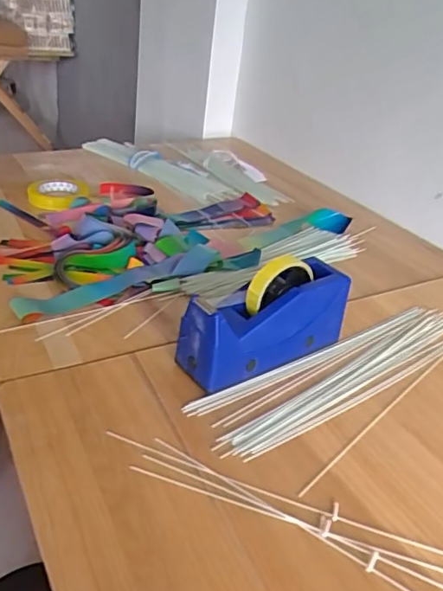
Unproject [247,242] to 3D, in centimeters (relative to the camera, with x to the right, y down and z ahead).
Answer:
(4.4, -8.9, 92.7)

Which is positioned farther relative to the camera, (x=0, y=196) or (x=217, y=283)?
(x=0, y=196)

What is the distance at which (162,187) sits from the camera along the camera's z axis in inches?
41.59

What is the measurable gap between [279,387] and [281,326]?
67 mm

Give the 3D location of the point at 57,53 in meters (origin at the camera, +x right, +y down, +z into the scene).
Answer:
(-0.634, -0.935, 2.078)

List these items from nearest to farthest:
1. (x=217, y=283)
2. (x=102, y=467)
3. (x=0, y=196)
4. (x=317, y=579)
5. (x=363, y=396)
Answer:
(x=317, y=579), (x=102, y=467), (x=363, y=396), (x=217, y=283), (x=0, y=196)

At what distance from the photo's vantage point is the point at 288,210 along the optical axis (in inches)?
40.78

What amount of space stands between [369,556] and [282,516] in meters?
0.073

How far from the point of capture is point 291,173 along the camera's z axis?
3.918ft

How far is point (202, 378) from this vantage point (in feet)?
1.891

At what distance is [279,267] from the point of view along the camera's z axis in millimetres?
592

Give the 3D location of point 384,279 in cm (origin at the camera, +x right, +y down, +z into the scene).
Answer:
(24.5, -2.5, 83.6)

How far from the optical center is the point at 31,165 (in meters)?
1.115

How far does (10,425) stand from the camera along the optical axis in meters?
0.516

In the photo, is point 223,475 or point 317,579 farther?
point 223,475

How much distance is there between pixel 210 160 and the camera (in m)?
1.197

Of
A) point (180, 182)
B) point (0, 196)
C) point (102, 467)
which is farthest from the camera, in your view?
point (180, 182)

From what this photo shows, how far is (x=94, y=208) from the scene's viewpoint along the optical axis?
3.026 ft

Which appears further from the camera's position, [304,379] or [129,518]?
[304,379]

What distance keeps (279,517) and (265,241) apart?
0.558 metres

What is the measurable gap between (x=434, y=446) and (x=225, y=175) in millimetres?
772

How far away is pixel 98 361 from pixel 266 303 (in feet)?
0.658

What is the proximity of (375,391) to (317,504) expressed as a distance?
0.181 metres
